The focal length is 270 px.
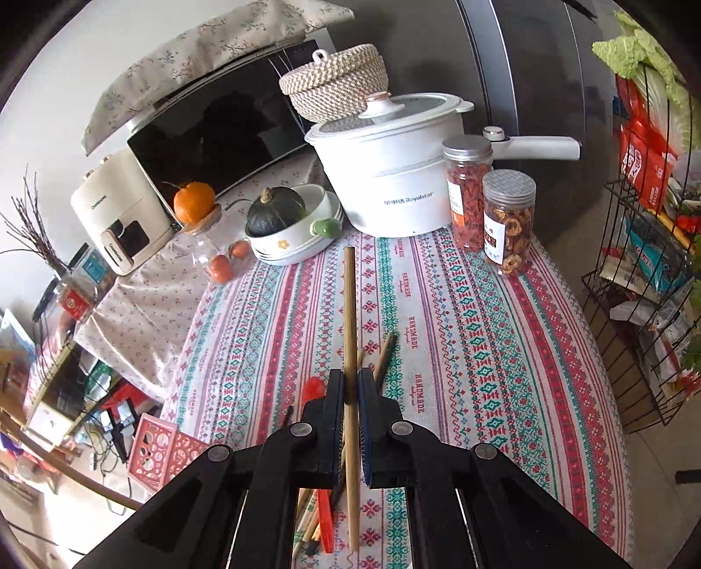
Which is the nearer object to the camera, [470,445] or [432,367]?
[470,445]

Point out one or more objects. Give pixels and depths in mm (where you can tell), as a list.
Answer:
- dark squash (281,215): 380 mm
- white pot (394,175): 291 mm
- glass jar (215,258)
- pink basket (162,451)

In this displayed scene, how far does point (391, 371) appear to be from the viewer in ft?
0.88

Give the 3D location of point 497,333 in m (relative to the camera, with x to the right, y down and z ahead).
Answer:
(0.150, 0.026, 0.250)

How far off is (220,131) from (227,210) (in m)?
0.18

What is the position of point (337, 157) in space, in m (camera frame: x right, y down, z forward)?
(-0.018, -0.187, 0.298)

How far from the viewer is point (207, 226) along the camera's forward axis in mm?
403

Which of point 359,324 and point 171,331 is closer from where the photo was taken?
point 359,324

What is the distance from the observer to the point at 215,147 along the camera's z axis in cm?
42.5

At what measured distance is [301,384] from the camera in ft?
0.95

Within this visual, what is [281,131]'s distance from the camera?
472mm

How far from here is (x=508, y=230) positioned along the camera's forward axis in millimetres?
236

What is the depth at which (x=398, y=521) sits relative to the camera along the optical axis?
0.562ft

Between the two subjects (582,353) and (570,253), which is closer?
(582,353)

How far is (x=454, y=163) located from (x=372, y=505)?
1.129 feet

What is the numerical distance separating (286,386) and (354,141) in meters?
0.29

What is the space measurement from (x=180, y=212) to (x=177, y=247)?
0.683 ft

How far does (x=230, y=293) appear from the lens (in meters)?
0.44
